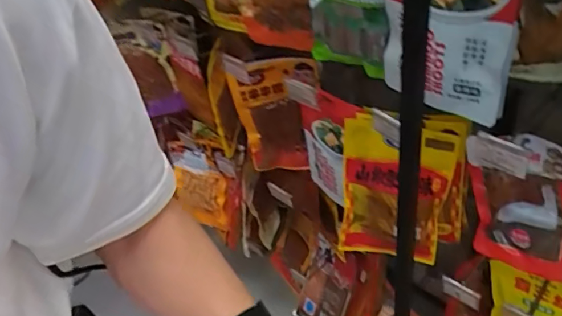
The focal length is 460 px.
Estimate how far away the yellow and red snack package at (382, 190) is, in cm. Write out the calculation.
Edges: (369, 113), (346, 251)
Real size ≈ 22.7 cm
Size in the image = √((369 − 346)² + (251 − 113)²) = 140 px
Depth = focal length × real size / size in the image = 460 × 22.7 / 140 = 74.6 cm
